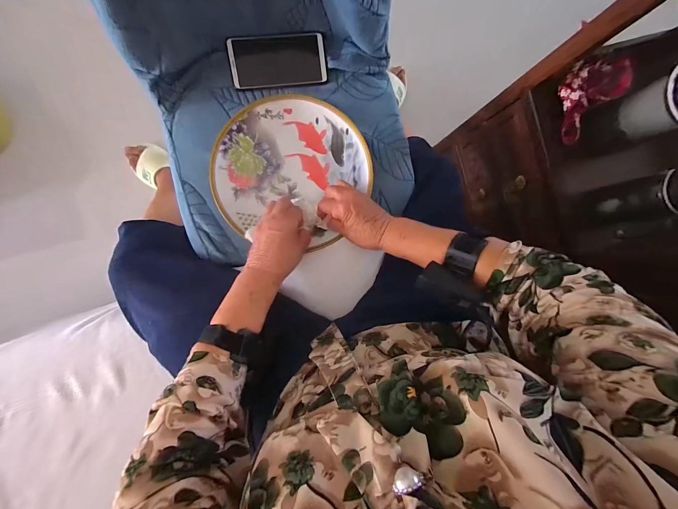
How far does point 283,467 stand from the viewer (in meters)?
0.193

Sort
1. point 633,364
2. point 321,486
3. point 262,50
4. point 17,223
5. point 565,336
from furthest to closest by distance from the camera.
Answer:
point 17,223
point 262,50
point 565,336
point 633,364
point 321,486

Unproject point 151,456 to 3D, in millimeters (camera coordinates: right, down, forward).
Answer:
(-165, 178, 251)

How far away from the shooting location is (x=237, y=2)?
39.8 cm

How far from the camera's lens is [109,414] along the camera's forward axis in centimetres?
49.7

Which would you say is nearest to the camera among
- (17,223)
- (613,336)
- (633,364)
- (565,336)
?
(633,364)

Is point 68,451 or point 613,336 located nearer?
point 613,336

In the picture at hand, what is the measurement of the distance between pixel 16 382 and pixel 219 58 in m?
0.642

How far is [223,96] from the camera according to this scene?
47.0 centimetres

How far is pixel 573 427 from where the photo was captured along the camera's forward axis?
0.606 ft

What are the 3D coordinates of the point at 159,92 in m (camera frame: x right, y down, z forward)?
(-0.282, -0.254, 0.448)

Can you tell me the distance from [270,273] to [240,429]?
0.177 m

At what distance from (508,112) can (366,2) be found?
419 millimetres

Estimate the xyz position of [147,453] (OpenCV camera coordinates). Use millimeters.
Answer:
(-169, 176, 251)

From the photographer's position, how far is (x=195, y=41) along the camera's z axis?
16.67 inches

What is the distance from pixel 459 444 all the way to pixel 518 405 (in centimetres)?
4.8

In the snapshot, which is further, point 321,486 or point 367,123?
point 367,123

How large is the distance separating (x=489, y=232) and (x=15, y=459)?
110.1 cm

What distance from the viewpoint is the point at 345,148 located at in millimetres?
484

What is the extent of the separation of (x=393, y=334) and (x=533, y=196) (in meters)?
0.517

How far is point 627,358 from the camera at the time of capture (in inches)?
8.31

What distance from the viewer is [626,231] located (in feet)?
1.815
